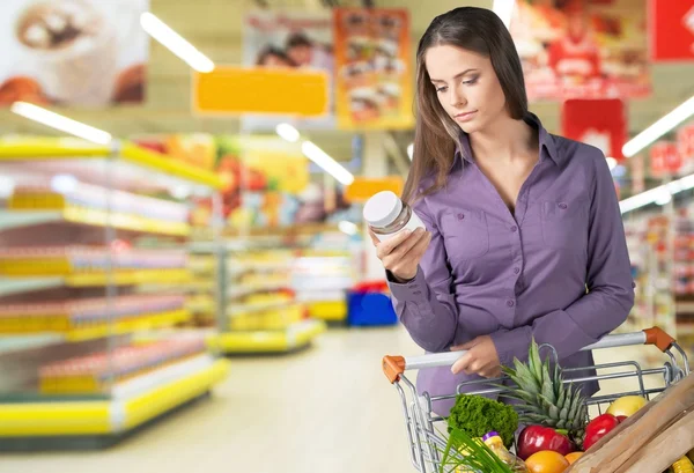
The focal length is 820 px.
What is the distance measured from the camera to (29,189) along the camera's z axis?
6445 mm

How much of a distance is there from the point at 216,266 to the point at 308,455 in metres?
5.27

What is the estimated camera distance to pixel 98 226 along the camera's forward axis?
6664mm

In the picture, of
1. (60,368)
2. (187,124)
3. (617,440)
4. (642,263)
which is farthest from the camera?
(187,124)

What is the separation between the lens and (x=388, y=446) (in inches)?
236

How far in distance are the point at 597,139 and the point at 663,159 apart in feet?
7.07

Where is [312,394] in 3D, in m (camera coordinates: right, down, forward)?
(-0.35, 1.64, 8.54)

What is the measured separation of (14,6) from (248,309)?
699 centimetres

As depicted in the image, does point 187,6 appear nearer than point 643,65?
No

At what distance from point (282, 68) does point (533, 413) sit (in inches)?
245

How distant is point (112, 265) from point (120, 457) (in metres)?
1.63

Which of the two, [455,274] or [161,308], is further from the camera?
[161,308]

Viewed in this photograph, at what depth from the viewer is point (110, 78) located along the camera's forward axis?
667cm

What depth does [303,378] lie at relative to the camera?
995cm

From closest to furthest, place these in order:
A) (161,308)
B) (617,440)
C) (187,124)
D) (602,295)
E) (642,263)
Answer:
(617,440) → (602,295) → (161,308) → (642,263) → (187,124)

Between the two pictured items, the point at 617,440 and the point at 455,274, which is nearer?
the point at 617,440

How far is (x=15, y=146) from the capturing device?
6383 mm

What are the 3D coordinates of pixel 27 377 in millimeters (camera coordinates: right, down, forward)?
(-2493, 1100, 6418)

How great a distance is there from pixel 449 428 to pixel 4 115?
1853 cm

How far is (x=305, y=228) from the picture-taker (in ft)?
74.3

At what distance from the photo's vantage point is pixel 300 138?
16.6m

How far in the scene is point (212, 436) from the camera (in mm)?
6566

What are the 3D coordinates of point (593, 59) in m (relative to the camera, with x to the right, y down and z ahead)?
(2.37, -1.70, 7.90)
